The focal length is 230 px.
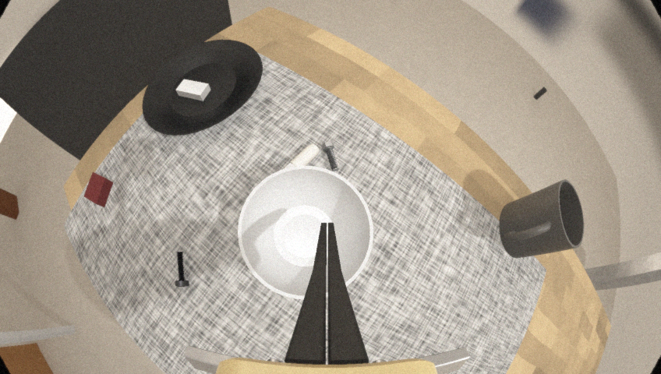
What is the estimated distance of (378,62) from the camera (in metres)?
0.32

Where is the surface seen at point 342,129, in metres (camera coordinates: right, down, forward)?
(0.015, -0.069, 0.271)

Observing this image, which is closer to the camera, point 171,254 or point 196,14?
point 171,254

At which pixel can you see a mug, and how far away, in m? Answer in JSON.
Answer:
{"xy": [540, 213], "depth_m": 0.191}

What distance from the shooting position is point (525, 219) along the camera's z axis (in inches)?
8.41

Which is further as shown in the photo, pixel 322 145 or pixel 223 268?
pixel 322 145

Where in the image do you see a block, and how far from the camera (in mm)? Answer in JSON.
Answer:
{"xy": [193, 89], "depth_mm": 246}

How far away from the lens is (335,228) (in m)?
0.23

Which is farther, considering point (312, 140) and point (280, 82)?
point (280, 82)

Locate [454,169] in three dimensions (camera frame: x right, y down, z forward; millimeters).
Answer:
(167, -24, 278)

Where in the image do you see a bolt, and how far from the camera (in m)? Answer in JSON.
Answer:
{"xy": [181, 272], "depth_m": 0.186}

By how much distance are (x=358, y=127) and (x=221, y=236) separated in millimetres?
200

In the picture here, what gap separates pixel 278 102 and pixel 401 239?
0.22m

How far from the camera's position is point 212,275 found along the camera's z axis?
0.20m

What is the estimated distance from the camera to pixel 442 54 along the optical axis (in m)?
1.73

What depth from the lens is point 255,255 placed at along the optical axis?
189 millimetres

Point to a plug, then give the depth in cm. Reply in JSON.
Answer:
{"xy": [304, 157], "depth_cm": 23.8}

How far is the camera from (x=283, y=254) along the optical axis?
8.38 inches

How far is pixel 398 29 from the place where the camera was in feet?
5.75

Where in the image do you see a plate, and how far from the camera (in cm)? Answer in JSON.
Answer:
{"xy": [205, 65], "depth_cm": 27.7}

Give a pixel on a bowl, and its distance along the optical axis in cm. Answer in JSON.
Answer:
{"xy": [295, 227], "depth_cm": 22.3}

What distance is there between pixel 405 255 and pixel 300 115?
0.20m

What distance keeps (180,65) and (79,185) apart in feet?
0.79
